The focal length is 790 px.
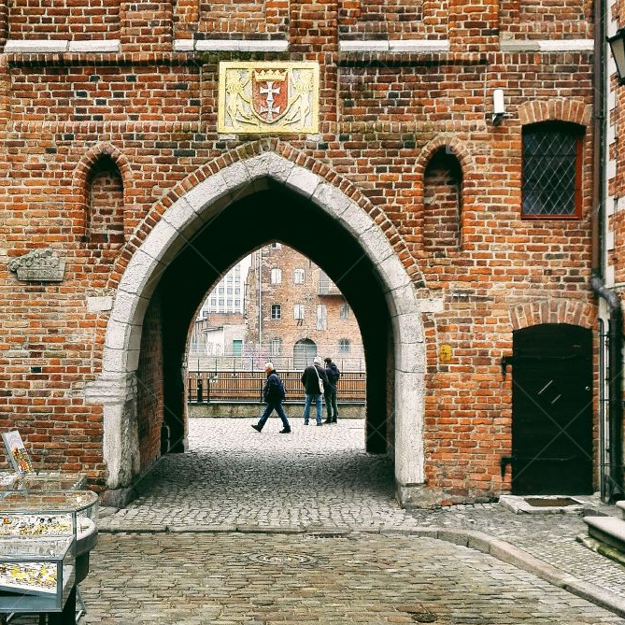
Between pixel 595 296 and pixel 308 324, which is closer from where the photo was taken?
pixel 595 296

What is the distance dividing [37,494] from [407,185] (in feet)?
22.2

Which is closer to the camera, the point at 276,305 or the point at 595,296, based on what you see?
the point at 595,296

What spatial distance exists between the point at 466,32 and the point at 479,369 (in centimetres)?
431

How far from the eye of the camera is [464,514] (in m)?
9.67

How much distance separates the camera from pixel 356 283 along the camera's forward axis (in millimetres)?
15461

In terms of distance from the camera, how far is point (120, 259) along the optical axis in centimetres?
1007

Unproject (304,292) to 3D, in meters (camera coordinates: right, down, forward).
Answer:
(-0.57, -1.27, 51.20)

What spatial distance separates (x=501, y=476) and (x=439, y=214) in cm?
347

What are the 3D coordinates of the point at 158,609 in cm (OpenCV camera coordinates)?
(-124, 239, 625)

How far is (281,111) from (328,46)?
1.04 m

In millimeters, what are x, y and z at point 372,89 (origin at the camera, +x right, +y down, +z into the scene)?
(764, -2877, 10253)

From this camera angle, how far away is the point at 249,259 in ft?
179

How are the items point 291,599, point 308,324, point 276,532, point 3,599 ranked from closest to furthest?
1. point 3,599
2. point 291,599
3. point 276,532
4. point 308,324

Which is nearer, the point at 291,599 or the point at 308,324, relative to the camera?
the point at 291,599

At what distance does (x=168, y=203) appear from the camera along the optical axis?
1006 cm

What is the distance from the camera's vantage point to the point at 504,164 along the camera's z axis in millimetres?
10271

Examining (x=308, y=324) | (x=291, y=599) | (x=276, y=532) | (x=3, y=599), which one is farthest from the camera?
(x=308, y=324)

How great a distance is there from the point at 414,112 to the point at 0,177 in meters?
5.41

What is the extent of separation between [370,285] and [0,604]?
11707mm

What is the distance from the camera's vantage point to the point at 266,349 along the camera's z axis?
51.7 meters

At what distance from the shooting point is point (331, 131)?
1020cm

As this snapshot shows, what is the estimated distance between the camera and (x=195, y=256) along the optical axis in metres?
14.9
